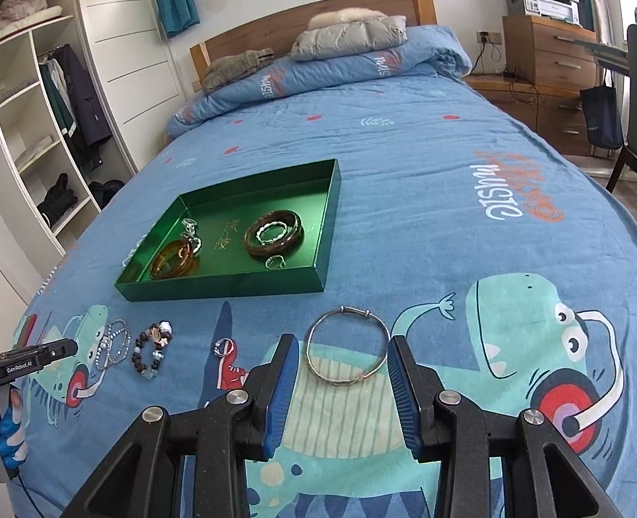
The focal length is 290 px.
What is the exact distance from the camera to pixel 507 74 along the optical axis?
3.922 ft

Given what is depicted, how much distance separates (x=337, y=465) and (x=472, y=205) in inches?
11.88

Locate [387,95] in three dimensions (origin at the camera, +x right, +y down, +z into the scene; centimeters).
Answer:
(21.7, -54.4, 82.8)

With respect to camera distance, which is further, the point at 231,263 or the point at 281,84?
the point at 281,84

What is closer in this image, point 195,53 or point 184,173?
point 184,173

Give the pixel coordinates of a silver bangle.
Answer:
[349, 313]

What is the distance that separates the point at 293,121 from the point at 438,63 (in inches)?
31.68

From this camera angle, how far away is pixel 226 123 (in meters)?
1.102

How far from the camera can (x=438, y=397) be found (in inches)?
2.81

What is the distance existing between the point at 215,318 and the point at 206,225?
194mm

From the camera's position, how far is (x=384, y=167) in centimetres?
42.3

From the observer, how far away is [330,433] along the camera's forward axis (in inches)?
6.96

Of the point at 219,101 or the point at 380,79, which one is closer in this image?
the point at 380,79

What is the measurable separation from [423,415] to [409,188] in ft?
1.118

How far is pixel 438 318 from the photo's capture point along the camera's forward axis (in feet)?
0.704

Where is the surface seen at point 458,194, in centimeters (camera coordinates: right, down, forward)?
(17.6, -8.3, 32.8)

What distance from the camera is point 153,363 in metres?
0.253

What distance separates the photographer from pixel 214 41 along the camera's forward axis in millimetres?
1413
